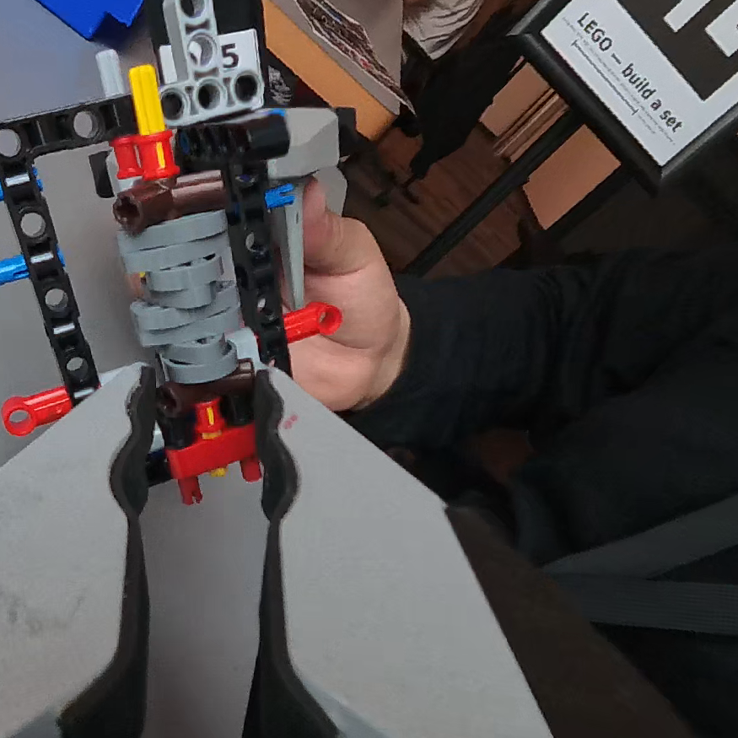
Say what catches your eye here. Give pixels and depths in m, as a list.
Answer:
- lego assembly (169, 259): 0.131 m
- light grey T-shaped beam (205, 67): 0.136 m
- red connector (209, 447): 0.143 m

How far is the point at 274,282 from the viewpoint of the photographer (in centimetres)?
15.3

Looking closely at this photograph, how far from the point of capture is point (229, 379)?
0.14 meters

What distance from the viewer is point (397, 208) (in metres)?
3.70

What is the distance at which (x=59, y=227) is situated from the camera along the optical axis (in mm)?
300

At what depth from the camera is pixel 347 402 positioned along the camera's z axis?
313 mm

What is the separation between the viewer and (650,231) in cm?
140.9

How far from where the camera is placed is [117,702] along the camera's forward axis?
0.06 meters

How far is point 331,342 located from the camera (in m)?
0.30
